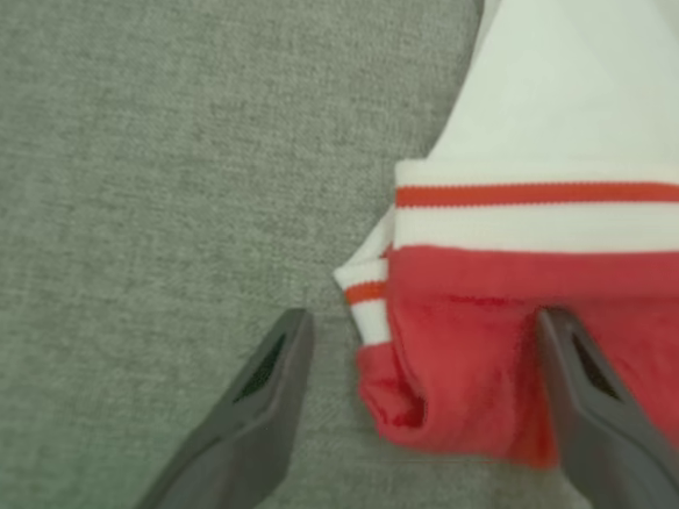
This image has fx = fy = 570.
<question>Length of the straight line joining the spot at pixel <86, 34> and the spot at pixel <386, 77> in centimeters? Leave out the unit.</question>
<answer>6.0</answer>
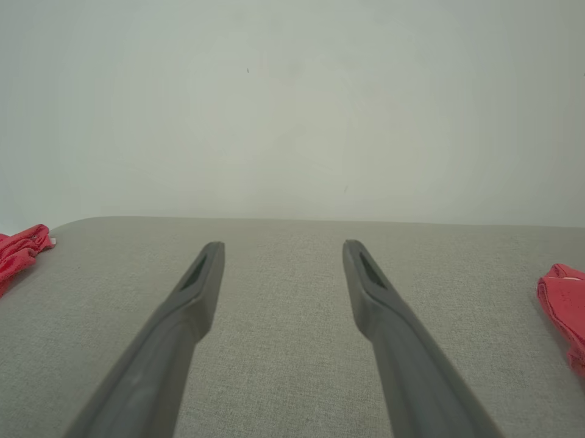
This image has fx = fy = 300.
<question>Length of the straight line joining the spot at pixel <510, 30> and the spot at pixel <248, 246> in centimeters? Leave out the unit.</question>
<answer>50.3</answer>
